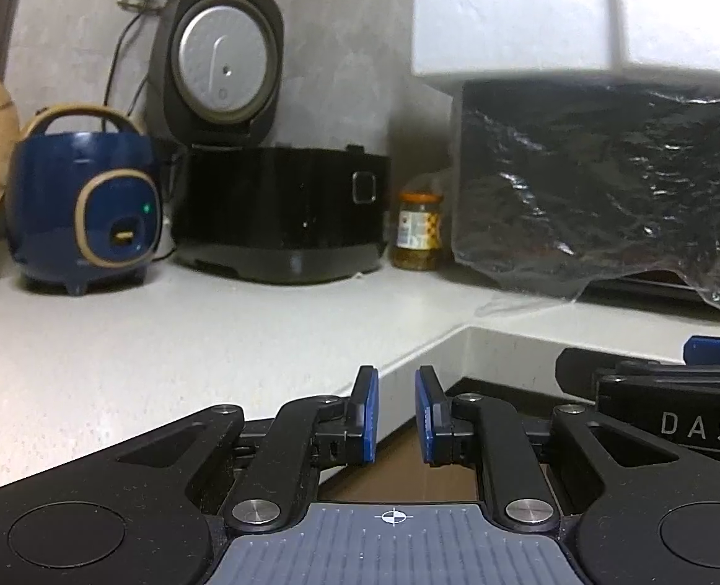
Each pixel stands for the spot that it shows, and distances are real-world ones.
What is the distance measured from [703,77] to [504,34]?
0.789 ft

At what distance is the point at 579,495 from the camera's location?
7.2 cm

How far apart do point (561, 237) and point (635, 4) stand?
288 mm

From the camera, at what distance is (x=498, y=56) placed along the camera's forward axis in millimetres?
483

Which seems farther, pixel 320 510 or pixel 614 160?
pixel 614 160

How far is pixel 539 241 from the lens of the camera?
0.526 meters

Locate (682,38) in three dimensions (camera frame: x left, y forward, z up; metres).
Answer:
(-0.328, 0.336, 0.258)

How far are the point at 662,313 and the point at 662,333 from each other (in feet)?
0.309

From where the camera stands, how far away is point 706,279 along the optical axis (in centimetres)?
40.3

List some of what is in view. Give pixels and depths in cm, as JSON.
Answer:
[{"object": "countertop", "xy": [111, 351], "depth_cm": 32.6}]

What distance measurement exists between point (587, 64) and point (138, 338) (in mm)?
531

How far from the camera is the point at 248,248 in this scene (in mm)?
566

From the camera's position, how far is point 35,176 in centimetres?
41.4

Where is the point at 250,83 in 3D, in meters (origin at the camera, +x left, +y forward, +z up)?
(0.205, 0.767, 0.376)

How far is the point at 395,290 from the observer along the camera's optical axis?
0.571m

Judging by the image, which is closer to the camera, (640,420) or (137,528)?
(137,528)

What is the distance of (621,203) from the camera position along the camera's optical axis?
1.482 feet

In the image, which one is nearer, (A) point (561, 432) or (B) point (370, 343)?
(A) point (561, 432)
